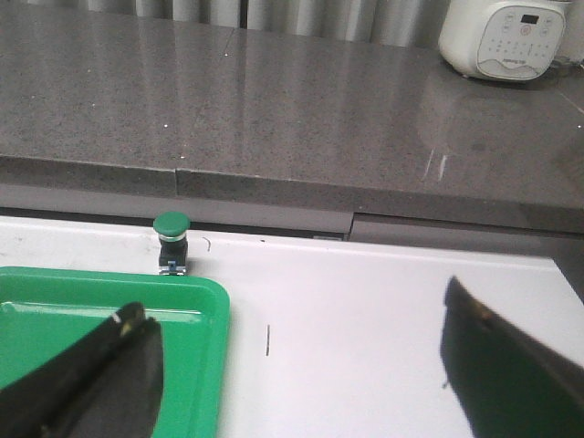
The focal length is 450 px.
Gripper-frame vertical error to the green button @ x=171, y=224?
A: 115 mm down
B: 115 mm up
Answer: A
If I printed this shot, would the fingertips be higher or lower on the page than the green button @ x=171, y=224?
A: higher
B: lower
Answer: B
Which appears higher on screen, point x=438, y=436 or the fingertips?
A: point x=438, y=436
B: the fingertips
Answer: B
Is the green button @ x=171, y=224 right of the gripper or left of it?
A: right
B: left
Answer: B
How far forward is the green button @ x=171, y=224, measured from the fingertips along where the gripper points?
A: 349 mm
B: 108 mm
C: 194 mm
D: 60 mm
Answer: A
